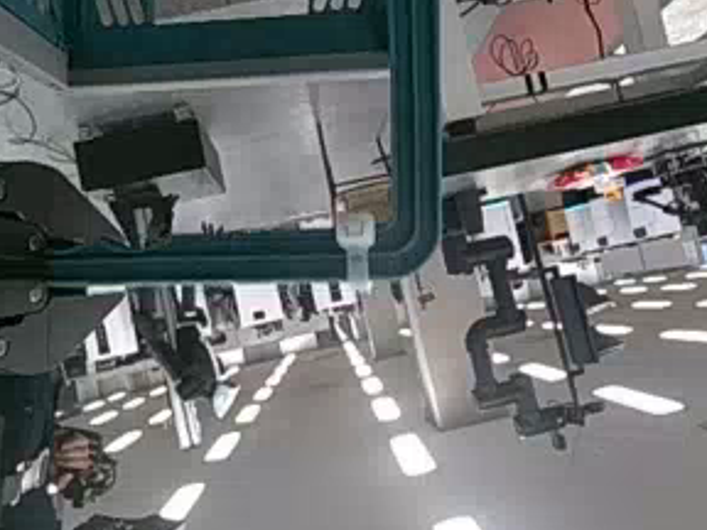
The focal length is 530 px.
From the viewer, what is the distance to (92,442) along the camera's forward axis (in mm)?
1106

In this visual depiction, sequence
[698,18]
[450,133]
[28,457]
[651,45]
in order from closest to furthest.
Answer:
1. [28,457]
2. [450,133]
3. [651,45]
4. [698,18]

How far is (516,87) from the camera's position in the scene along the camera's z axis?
145.6 centimetres

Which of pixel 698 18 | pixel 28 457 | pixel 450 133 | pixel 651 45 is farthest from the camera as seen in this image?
pixel 698 18

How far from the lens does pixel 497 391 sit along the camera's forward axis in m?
1.700

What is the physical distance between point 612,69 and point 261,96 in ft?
5.727

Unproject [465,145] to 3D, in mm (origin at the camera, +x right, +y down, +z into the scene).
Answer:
(282, -302, 1365)

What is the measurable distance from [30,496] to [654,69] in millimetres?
1807

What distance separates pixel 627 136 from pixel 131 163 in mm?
1981

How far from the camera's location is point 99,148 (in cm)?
238.7

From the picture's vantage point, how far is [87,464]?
1088 mm

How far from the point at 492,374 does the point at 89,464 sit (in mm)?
1198

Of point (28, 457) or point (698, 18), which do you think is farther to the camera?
point (698, 18)

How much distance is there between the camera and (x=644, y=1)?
1.960 metres

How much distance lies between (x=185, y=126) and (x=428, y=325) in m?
3.889

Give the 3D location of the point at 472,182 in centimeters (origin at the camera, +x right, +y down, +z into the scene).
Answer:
(33.7, -23.3, 152.8)

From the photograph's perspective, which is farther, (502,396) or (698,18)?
(698,18)

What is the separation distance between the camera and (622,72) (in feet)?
4.824

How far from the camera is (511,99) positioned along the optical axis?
4.773 ft

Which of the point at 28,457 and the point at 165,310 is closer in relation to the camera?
the point at 28,457

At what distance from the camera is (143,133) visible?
94.93 inches

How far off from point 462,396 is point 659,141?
4.541m

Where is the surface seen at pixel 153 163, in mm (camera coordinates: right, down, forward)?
(-904, -460, 2390)
